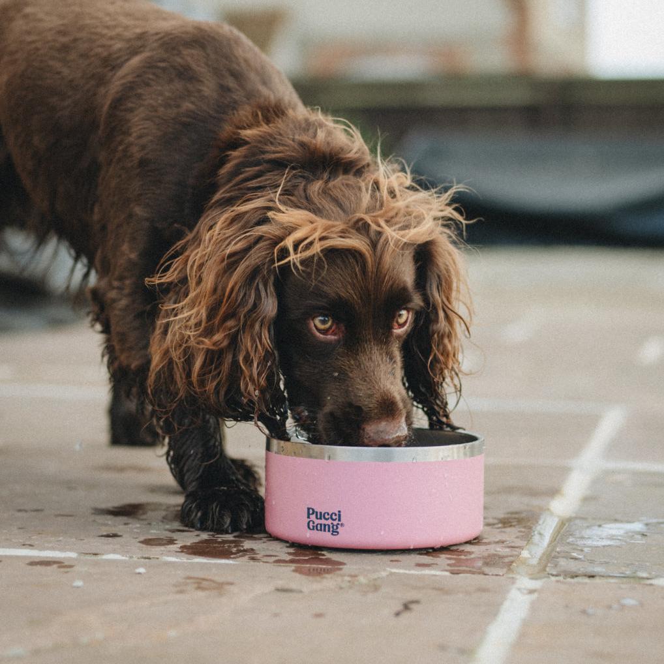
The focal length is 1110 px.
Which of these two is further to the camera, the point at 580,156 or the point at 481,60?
the point at 481,60

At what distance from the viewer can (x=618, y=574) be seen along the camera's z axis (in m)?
2.26

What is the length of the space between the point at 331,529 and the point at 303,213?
76cm

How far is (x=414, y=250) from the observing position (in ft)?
9.29

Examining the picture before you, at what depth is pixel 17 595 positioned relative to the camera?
2047 mm

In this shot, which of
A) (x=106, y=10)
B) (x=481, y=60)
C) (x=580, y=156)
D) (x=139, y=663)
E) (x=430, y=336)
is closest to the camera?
(x=139, y=663)

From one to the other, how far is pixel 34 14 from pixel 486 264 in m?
7.35

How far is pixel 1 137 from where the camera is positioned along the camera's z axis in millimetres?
3877

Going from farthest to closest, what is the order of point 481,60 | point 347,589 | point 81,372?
point 481,60 → point 81,372 → point 347,589

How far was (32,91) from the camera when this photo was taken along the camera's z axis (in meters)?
3.53

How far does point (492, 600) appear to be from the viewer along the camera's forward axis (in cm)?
207

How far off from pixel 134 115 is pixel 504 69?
2527 cm

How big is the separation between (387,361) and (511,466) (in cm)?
109

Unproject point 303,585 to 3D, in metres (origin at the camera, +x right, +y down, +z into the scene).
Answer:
(-0.06, 0.49, 2.16)

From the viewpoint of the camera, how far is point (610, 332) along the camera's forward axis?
7328mm

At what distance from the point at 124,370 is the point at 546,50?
28233 mm

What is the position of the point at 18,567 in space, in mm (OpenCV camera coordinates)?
(-638, 480, 2256)

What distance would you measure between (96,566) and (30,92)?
6.01 feet

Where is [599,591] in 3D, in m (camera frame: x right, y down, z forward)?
(0.51, 0.50, 2.12)

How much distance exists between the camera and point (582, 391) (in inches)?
201

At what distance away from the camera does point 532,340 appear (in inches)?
276

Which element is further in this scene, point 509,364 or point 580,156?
point 580,156

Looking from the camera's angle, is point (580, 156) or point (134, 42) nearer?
point (134, 42)
